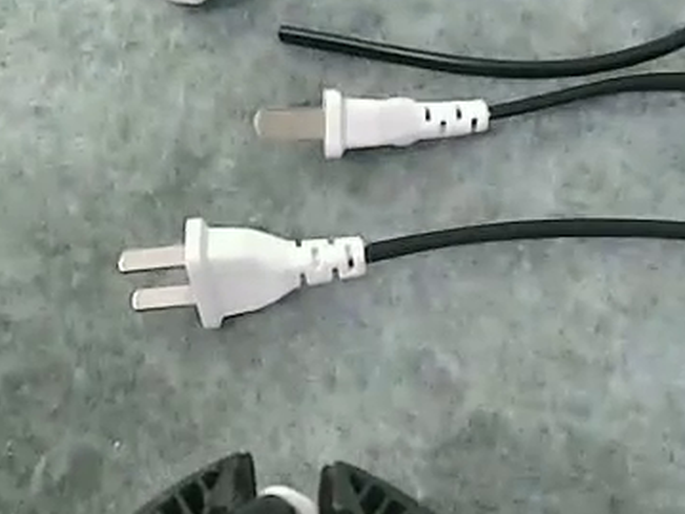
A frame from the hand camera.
When you look at this photo, can you tell me which of the two, the spot at pixel <643, 409> or the spot at pixel <382, 23>, is positioned farther away from the camera that took it? Tell me briefly. Answer: The spot at pixel <382, 23> is the farther one.
Is the spot at pixel <399, 356> out past 2.9 inches from the camera? Answer: Yes.
How far back from the lens is the spot at pixel <643, 291>? Tell me briefly. Answer: The depth is 7.2 inches.
How far off is the spot at pixel <256, 417> from whoever took this picture? Tell me briefly. Answer: The spot at pixel <256, 417> sits about 7.3 inches away.
